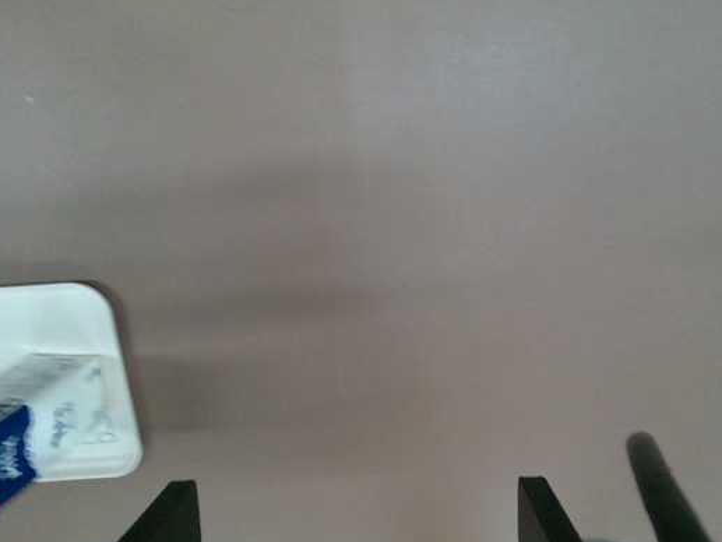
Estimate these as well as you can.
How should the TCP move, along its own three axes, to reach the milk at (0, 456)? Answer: Left by 29.6 centimetres, down by 10.0 centimetres, forward by 24.9 centimetres
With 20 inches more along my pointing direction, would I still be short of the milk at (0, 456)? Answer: No
